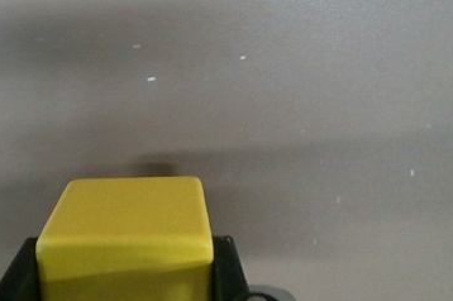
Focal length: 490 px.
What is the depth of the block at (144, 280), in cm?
13.6
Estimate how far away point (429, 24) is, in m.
0.19
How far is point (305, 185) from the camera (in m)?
0.21
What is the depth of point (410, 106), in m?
0.20
